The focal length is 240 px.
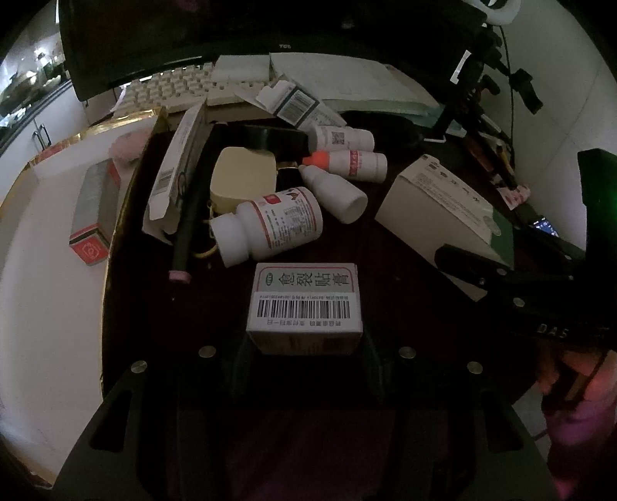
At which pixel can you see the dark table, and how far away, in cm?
[405, 246], 16.2 cm

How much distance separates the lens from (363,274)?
0.145 m

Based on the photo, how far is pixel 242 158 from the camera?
16.4 centimetres

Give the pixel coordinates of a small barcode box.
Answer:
(304, 301)

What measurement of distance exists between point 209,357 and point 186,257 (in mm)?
68

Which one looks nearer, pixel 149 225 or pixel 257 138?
pixel 149 225

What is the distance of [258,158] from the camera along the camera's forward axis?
168 millimetres

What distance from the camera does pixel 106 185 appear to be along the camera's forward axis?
12.9cm

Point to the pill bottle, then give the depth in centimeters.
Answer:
[269,227], 12.2 centimeters

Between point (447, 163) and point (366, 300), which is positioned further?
point (447, 163)

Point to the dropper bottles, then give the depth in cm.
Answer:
[335, 192], 15.7 cm

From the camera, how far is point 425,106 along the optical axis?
24.8cm

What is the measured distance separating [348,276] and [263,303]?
39 mm

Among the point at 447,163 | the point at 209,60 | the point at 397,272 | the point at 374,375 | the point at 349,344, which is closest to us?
the point at 374,375

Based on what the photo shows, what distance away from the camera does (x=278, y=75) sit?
0.232 metres

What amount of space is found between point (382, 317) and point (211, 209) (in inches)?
4.97

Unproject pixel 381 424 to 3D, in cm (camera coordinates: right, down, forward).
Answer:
(4.0, 9.1, 9.8)

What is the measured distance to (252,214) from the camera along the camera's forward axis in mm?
121

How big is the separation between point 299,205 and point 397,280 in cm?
7.9

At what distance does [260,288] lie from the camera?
0.335ft

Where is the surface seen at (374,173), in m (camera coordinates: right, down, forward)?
(0.055, -0.064, 0.179)
